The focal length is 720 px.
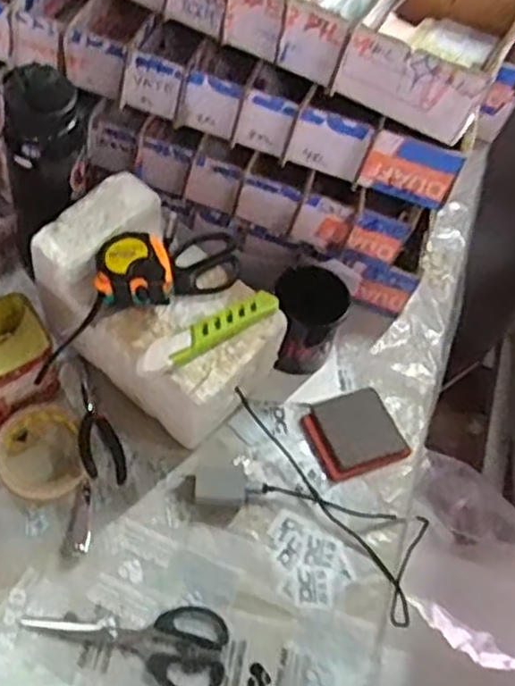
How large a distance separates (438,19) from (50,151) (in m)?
0.425

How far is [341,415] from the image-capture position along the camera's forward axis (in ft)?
2.632

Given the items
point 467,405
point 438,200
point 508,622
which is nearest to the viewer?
point 438,200

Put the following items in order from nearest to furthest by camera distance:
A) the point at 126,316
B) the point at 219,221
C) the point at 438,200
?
the point at 126,316
the point at 438,200
the point at 219,221

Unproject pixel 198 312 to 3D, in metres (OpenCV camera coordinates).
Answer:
(-0.059, -0.031, 0.702)

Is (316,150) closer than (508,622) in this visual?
Yes

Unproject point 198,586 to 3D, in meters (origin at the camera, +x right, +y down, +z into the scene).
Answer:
(-0.057, 0.225, 0.674)

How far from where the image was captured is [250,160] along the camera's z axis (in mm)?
782

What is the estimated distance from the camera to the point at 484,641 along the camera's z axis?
3.225 ft

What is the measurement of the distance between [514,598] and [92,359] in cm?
65.1

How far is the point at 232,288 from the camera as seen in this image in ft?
2.367

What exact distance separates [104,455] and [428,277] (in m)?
0.461

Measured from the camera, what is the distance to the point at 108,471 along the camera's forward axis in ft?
2.332

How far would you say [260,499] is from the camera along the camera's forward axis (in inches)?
28.42

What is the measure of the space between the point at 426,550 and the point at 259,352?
19.23 inches

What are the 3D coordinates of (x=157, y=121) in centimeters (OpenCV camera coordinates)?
(-11.2, -24.9, 78.1)

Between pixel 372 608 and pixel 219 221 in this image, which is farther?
pixel 219 221

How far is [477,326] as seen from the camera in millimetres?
1658

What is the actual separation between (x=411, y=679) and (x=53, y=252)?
0.661 meters

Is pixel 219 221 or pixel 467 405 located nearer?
pixel 219 221

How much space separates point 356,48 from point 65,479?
49.9cm

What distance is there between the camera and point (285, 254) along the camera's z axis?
0.836 m

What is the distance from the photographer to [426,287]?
907 mm
